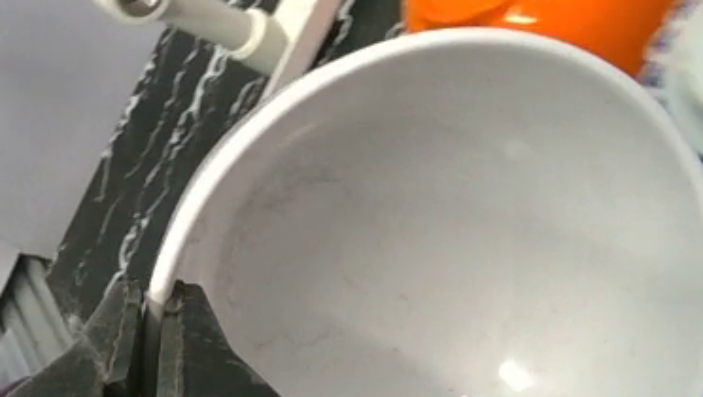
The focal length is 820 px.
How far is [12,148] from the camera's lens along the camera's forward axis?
2.224 ft

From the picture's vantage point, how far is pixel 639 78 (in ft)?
0.939

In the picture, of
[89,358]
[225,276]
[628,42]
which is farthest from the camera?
[628,42]

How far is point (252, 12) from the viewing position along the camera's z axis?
0.498 metres

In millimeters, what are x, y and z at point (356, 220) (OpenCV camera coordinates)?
(0, 5, 175)

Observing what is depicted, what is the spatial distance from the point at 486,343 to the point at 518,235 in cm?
2.5

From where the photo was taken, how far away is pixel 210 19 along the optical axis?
1.542ft

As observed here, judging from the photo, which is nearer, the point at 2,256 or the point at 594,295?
the point at 594,295

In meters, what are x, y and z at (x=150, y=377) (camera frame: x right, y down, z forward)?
(-0.027, 0.024, 0.108)

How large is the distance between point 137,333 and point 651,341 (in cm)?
10.7

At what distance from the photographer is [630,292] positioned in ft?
0.570

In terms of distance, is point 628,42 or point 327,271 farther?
point 628,42

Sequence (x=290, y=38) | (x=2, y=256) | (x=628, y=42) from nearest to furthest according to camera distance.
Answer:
(x=628, y=42) → (x=290, y=38) → (x=2, y=256)

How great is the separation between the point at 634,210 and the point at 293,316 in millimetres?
69

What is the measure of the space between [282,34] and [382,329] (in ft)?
1.134

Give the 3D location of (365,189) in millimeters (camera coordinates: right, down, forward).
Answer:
(2, -2, 173)

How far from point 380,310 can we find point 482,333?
23mm

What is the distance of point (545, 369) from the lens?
0.603 ft

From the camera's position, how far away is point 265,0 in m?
0.582

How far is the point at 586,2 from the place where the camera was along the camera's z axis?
0.301m

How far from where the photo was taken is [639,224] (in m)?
0.168

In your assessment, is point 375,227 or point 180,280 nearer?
point 180,280
